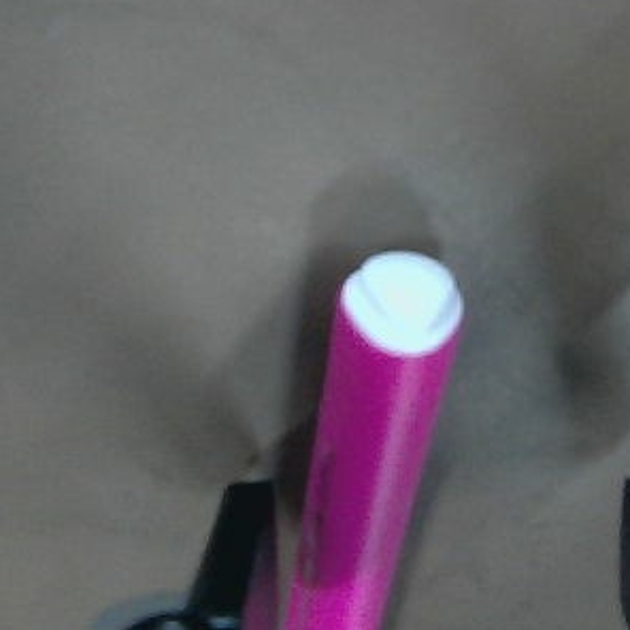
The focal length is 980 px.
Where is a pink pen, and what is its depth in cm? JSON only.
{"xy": [396, 326], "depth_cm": 11.9}
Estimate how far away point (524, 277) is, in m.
0.132
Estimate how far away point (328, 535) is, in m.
0.141
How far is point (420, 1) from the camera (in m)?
0.107
